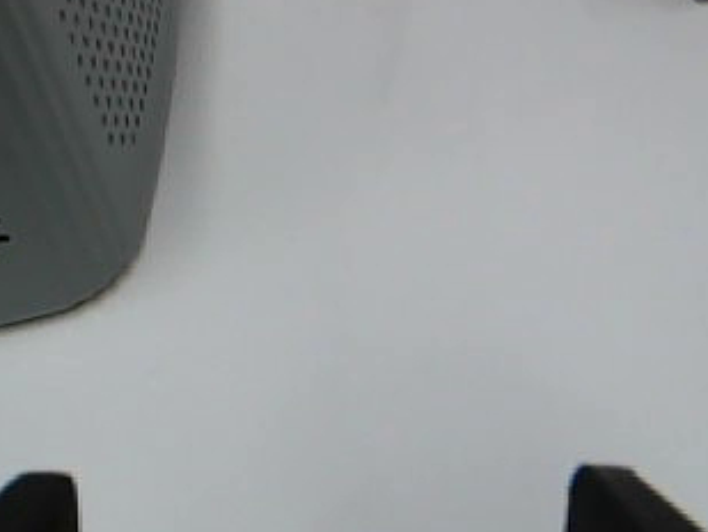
What's the depth of the spot at pixel (486, 384) in this frame, in cm?
roughly 42.2 cm
What distance separates the spot at pixel (269, 58) from the camera, in cm?
roughly 55.1 cm
Judging from the image, how far is the spot at pixel (269, 58) from the spot at pixel (337, 33), in cm?
roughly 3.6 cm
Give me the direct distance from the spot at pixel (486, 384) to the spot at pixel (280, 10). (Unit: cm)
roughly 24.6 cm
Tell me the distance from the viewpoint to the spot at pixel (337, 33). (Unit: cm)
roughly 55.6 cm
What distance is the spot at pixel (356, 79) from the camera at, in cm?
roughly 53.3 cm
Which of the spot at pixel (280, 10) or the spot at pixel (569, 207) is the shorter distance from the camera?
the spot at pixel (569, 207)
Where along the depth axis is the spot at pixel (42, 170), counting from the camera, in cm?
roughly 39.1 cm
